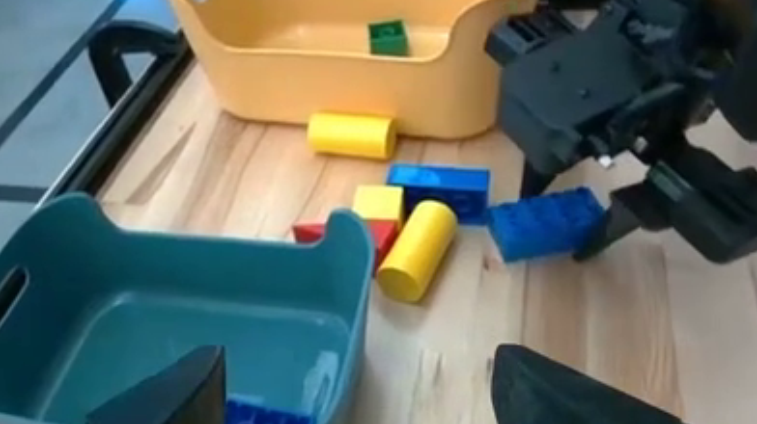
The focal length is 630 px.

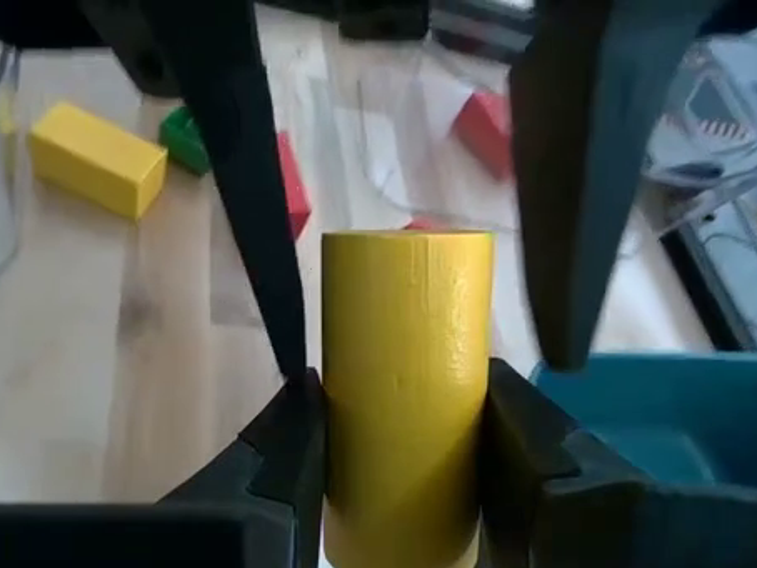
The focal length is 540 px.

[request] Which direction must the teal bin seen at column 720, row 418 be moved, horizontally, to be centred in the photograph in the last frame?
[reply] Left.
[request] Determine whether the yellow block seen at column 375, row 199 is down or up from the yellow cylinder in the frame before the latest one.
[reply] Up.
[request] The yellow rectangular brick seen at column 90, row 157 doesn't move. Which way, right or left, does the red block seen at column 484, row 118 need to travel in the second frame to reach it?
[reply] Left.
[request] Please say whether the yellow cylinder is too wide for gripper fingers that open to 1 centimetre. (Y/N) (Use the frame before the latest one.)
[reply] Y.
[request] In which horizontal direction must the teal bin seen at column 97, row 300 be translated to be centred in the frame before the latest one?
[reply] Right.
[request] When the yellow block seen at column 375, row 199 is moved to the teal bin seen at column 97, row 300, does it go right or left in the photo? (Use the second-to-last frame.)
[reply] Left.
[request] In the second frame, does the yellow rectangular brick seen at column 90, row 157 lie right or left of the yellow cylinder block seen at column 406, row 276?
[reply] Left.
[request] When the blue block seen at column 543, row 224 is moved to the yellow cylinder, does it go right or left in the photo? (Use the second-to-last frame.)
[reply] Left.
